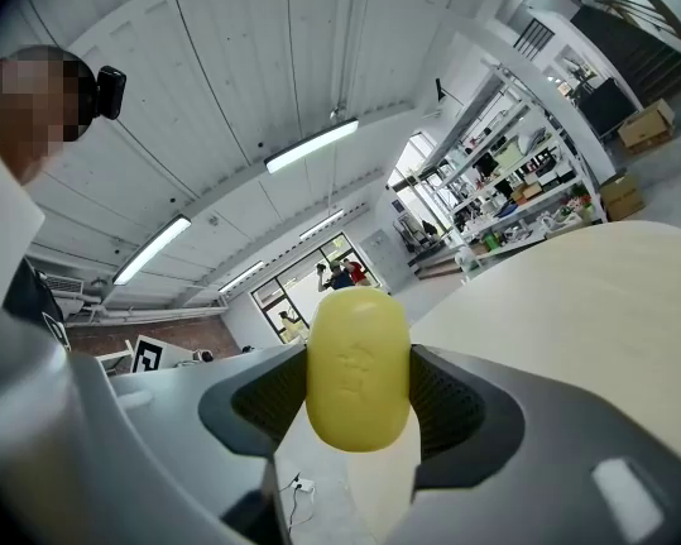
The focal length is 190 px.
The distance from the camera to point (269, 125) is 1.64 m.
The real-world distance between point (317, 125) and point (209, 183) is approximately 1.48 m.
Of point (209, 183) and point (465, 305), the one with the larger depth is point (209, 183).
Comparing point (240, 272) with point (317, 125), the object at greater depth is point (240, 272).
